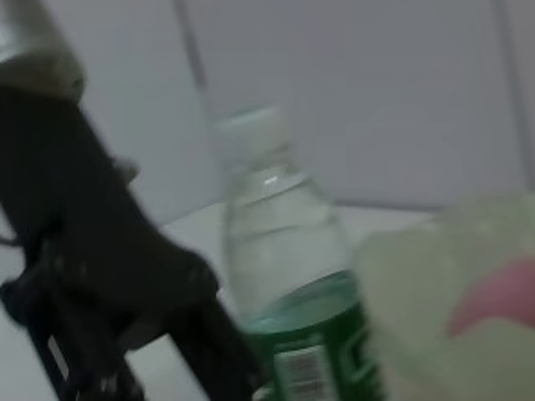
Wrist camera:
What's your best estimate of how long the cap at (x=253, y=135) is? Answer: 30 millimeters.
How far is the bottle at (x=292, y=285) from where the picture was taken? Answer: 489 millimeters.
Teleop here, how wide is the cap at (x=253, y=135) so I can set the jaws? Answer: 21 millimeters.
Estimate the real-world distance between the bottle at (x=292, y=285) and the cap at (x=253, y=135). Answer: 69 millimeters.
